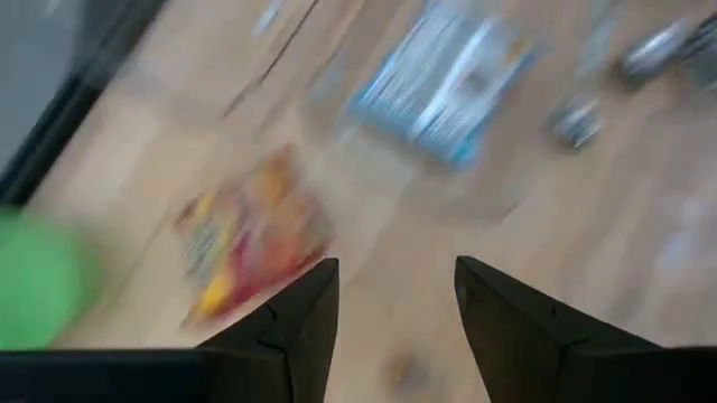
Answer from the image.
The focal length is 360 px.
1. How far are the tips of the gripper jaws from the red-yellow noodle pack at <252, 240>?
~6.8 inches
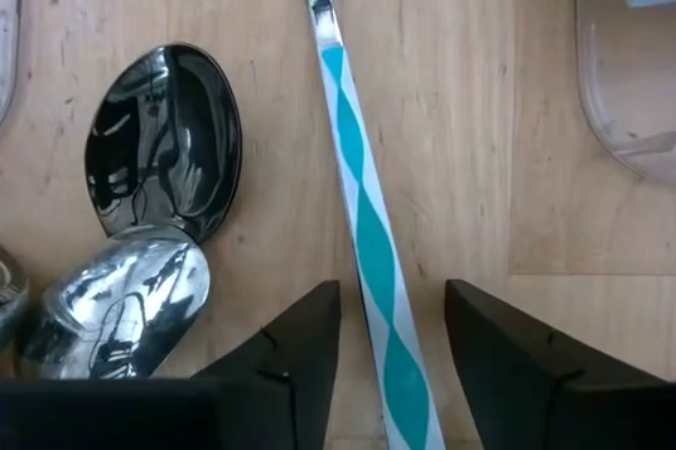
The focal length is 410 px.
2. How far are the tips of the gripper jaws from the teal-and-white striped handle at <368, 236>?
~0.9 inches
